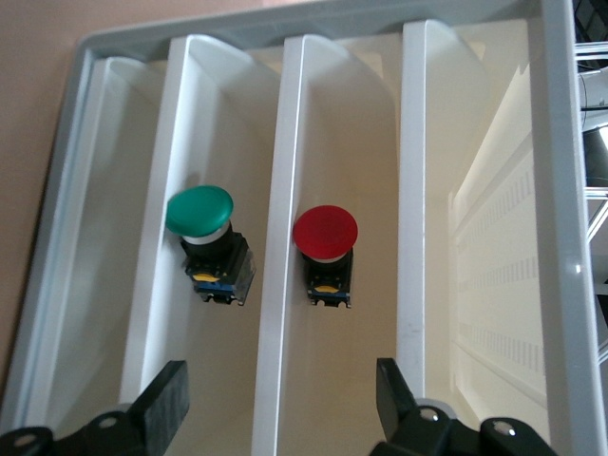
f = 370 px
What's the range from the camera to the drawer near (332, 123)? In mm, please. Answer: approx. 294 mm
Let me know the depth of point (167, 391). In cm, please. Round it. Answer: approx. 13 cm
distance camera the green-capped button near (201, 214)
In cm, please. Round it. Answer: approx. 20 cm
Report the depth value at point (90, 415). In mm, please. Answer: approx. 226 mm
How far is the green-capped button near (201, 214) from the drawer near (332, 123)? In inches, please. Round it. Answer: approx. 6 in
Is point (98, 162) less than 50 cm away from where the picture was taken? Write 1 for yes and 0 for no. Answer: 1
